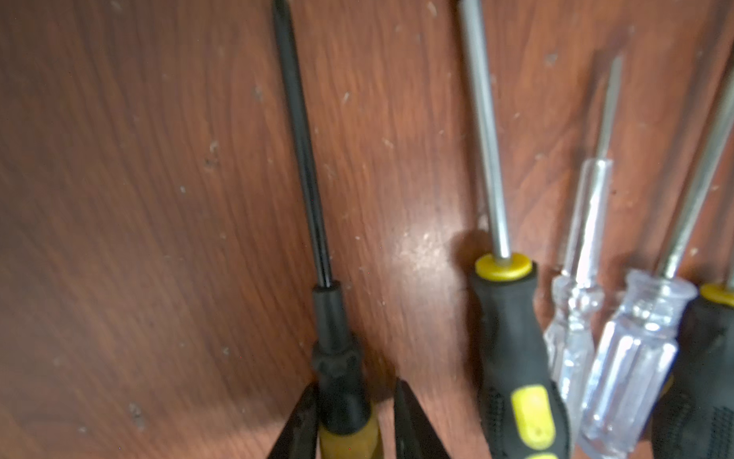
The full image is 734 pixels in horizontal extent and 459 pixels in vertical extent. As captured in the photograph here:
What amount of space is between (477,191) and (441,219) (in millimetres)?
13

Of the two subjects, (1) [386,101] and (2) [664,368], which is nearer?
(1) [386,101]

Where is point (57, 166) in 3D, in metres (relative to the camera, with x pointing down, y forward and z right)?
(-0.014, 0.063, -0.076)

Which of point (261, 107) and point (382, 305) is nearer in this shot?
point (261, 107)

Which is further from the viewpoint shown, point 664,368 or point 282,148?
point 664,368

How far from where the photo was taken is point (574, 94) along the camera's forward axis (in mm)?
75

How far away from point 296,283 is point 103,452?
92 millimetres

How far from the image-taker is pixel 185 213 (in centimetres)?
7.1

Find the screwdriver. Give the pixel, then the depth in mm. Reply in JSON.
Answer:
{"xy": [334, 366], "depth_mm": 77}

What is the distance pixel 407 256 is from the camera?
8.3 cm

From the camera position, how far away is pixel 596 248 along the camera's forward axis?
0.085 metres

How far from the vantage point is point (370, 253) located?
0.081 m

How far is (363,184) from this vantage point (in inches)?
2.94

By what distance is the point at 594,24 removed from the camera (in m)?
0.071

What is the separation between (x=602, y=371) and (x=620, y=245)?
0.152ft

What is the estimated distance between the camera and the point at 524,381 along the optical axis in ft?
0.262

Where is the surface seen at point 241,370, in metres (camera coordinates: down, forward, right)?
(0.044, 0.086, -0.042)

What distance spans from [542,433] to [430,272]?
5.6cm
